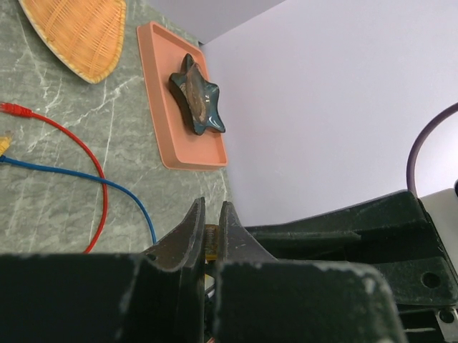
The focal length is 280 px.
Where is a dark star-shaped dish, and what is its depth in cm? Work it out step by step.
Pixel: (196, 96)
Opposite edges: (182, 63), (212, 129)
Apparent span = √((212 - 182)² + (129 - 63)²) = 72 px
Real span ≈ 17.4 cm
Depth = focal length × real span / apparent span = 280 × 17.4 / 72 = 67.7 cm
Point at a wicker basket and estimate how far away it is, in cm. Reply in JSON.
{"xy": [81, 30], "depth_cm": 48.6}
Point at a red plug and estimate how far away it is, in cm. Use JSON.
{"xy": [11, 108], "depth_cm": 35.4}
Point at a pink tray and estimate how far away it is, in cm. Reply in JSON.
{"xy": [184, 150], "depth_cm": 65.7}
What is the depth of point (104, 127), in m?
0.49
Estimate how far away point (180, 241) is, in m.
0.09
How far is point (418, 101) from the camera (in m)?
0.65
